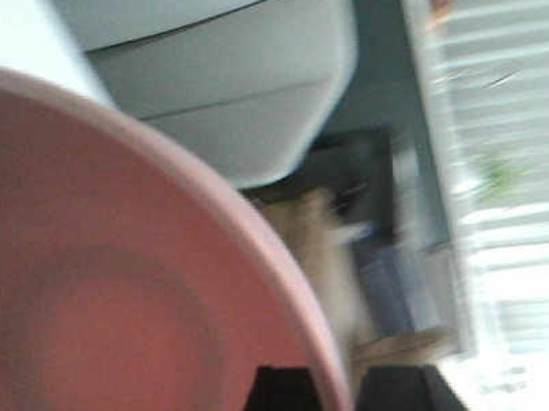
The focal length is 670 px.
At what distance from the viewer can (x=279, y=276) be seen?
0.095 metres

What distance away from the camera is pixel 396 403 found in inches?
3.85

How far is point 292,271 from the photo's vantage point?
3.98 inches

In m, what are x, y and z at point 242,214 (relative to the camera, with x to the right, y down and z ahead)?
(-0.005, 0.001, 0.101)

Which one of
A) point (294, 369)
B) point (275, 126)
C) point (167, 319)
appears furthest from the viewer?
point (275, 126)

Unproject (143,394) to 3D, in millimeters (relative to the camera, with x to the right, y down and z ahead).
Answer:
(-31, 44, 159)

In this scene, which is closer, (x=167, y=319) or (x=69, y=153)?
(x=69, y=153)

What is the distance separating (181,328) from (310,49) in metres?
0.950

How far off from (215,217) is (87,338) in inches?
2.99

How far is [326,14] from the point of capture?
1.046 metres

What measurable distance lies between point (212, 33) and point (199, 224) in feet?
3.121

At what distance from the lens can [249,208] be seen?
11.0cm

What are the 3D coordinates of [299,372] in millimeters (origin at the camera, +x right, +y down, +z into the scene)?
(4, 26, 105)

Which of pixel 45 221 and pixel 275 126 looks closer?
pixel 45 221

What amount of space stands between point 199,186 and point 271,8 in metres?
0.987

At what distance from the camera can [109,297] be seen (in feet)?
0.513

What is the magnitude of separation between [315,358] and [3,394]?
0.325 ft

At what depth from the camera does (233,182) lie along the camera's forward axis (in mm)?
1062

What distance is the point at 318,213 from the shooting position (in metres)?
1.734

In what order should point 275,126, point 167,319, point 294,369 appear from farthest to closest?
point 275,126 > point 167,319 > point 294,369

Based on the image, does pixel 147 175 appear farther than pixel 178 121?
No

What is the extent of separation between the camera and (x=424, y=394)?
9.9 centimetres

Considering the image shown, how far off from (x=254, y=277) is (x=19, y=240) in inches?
2.13
